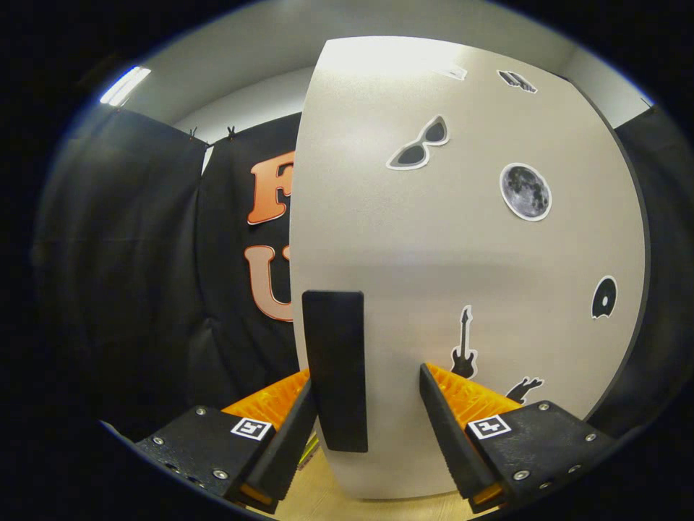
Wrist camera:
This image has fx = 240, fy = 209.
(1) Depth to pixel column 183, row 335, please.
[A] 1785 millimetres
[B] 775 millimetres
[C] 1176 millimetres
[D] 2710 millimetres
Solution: B
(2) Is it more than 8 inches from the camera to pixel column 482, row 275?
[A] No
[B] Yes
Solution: A
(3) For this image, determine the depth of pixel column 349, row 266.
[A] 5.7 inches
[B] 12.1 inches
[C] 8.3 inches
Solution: A
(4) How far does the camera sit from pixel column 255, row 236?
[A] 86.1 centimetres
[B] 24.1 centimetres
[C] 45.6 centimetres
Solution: A
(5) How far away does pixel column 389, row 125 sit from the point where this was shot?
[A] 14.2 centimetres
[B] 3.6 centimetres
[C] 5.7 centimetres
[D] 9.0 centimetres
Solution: A
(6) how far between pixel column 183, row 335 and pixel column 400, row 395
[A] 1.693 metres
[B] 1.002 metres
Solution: B
